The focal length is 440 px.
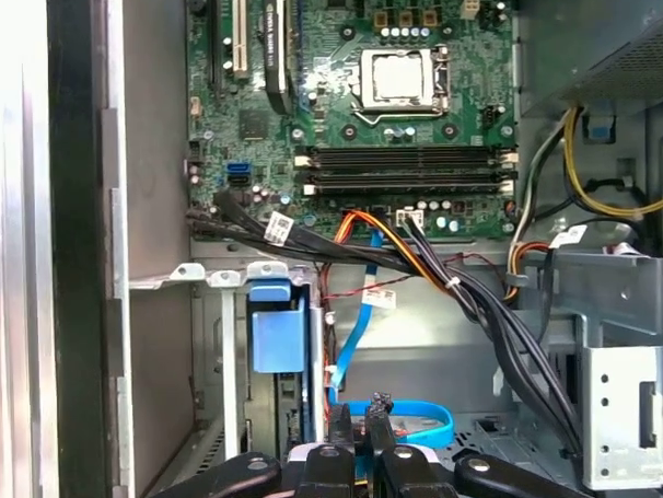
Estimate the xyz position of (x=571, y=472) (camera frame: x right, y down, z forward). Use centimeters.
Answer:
(12.1, 11.3, 21.5)

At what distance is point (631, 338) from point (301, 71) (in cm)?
26.7

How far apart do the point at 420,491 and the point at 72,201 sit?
0.515 feet

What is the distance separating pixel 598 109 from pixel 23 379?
1.614ft

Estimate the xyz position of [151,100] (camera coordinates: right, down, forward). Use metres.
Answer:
(-0.108, -0.089, 0.260)

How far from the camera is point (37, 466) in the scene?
0.35 metres

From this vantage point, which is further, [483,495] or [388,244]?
[388,244]

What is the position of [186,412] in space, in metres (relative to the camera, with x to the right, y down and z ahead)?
(-0.103, 0.116, 0.306)

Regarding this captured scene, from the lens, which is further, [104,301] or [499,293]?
[499,293]

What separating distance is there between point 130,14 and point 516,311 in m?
0.29

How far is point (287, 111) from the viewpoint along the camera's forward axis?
289mm

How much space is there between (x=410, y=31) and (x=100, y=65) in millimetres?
231

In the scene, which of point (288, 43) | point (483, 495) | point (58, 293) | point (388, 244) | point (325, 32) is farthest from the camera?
point (325, 32)

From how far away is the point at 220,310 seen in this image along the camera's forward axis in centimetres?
33.8

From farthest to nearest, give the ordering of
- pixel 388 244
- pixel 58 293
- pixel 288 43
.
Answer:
pixel 388 244 > pixel 288 43 > pixel 58 293

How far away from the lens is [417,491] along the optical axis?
0.09m

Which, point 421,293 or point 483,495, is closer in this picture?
point 483,495

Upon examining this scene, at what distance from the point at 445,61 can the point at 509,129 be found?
0.07m

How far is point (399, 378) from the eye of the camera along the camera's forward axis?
1.126ft

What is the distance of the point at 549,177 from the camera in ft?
1.09

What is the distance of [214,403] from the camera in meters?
0.33

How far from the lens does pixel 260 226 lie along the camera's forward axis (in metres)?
0.26

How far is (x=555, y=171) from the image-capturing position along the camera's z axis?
1.087 ft
